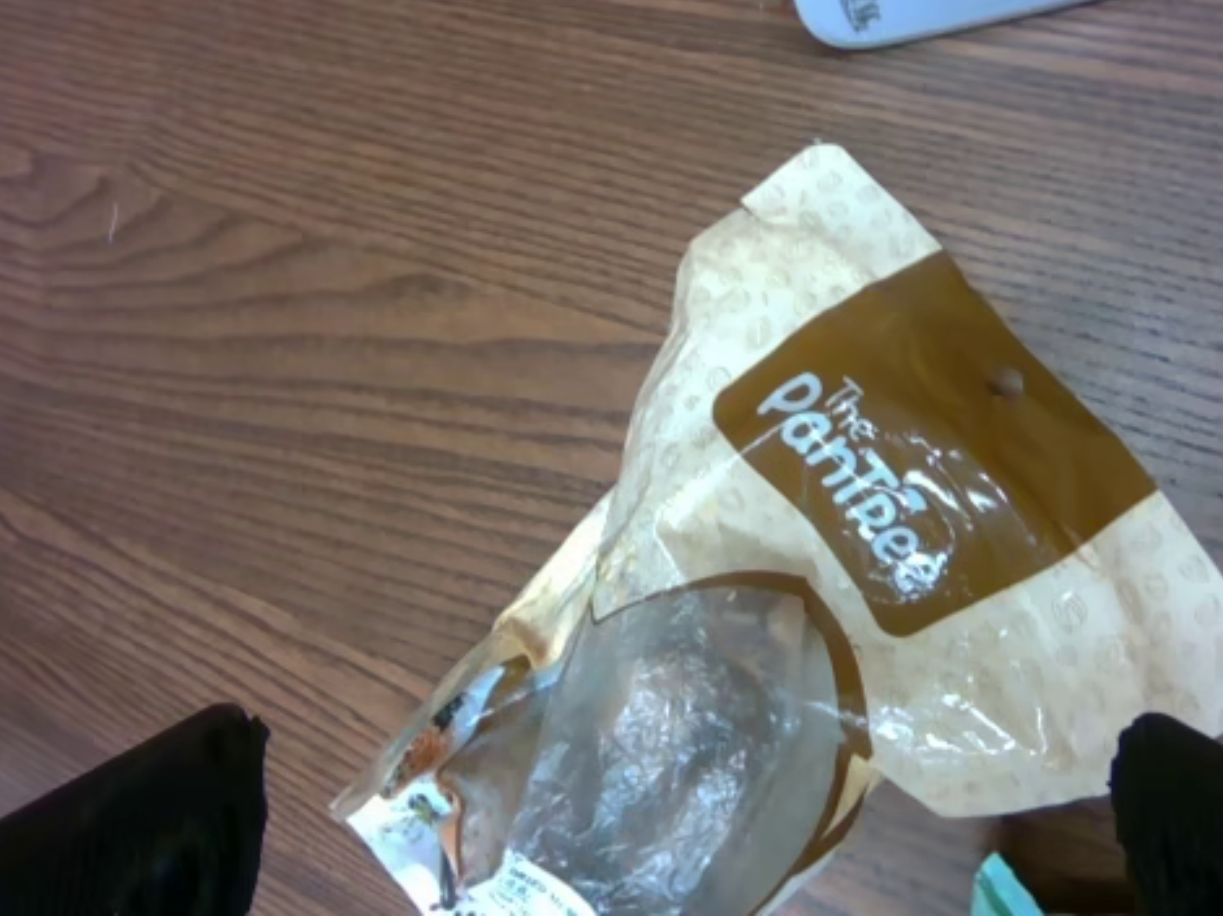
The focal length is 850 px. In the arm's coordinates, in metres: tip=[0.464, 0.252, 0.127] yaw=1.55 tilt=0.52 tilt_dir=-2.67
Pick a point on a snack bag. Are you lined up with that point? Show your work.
Snack bag: at (883, 586)
Going straight down, the gripper lands at: (819, 622)
Error right in the picture: about 0.014 m
Error up in the picture: about 0.008 m
Picture right, in the arm's axes = (cos(yaw), sin(yaw)) = (cos(1.55), sin(1.55)) = (0.021, 1.000)
Picture up, in the arm's axes = (-sin(yaw), cos(yaw)) = (-1.000, 0.021)
Move = error right * picture right + error up * picture up = 0.014 * (0.021, 1.000) + 0.008 * (-1.000, 0.021) = (-0.008, 0.014) m
New position = tip + move = (0.464, 0.252) + (-0.008, 0.014) = (0.456, 0.266) m
Length of the move = sqrt((-0.008)^2 + 0.014^2) = 0.016 m
Lined up (within 0.02 m)? 0.016 < 0.02, so yes
